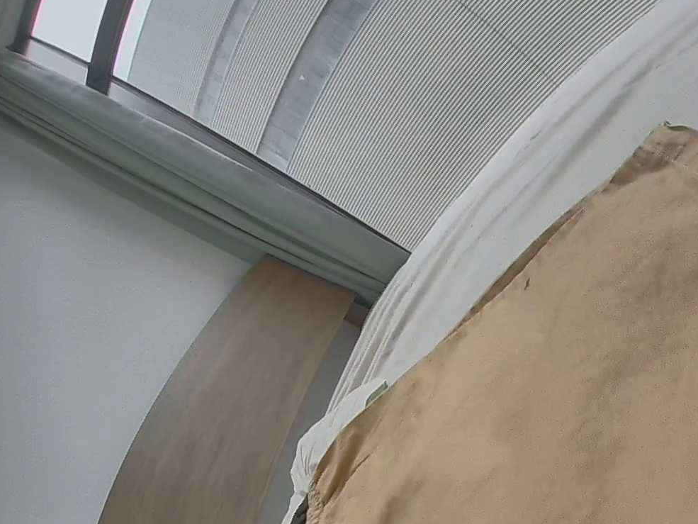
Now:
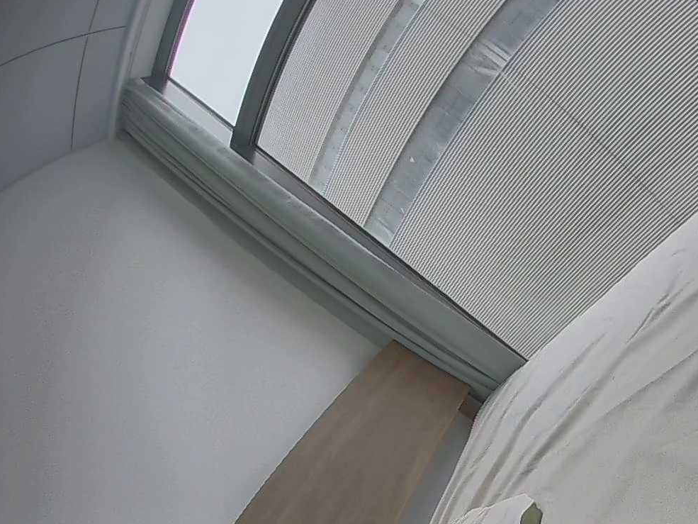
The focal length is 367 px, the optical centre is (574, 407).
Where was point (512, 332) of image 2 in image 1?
[397, 227]
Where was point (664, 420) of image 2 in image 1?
[508, 239]
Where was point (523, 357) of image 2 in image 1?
[407, 250]
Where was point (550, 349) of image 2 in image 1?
[434, 229]
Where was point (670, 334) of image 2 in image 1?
[532, 160]
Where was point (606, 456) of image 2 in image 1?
[449, 303]
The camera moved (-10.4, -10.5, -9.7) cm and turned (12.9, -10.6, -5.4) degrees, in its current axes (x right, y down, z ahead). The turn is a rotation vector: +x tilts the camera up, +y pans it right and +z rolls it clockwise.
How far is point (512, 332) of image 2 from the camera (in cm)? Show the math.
Same point in image 1: (397, 227)
Lens distortion: too large to triangulate
Estimated depth ≈ 145.0 cm
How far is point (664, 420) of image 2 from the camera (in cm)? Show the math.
Same point in image 1: (508, 239)
Lens distortion: too large to triangulate
Estimated depth ≈ 47.2 cm
